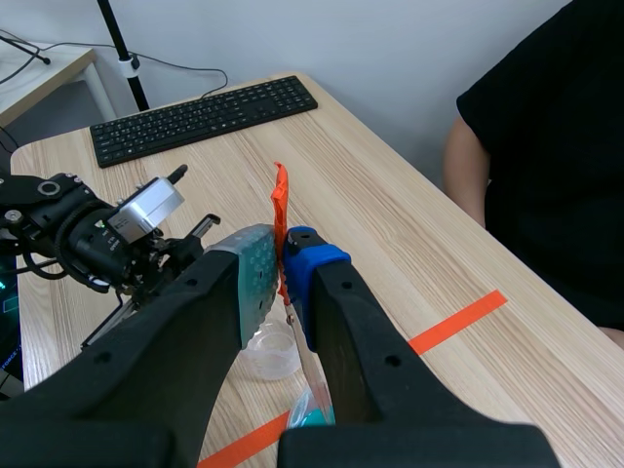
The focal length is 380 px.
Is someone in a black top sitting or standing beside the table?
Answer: Yes, at the right.
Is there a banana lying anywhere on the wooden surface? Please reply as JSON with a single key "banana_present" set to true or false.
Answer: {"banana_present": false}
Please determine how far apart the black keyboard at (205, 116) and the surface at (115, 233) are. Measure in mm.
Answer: 501 millimetres
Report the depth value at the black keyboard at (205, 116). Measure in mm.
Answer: 727 millimetres
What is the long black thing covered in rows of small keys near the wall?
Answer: A computer keyboard.
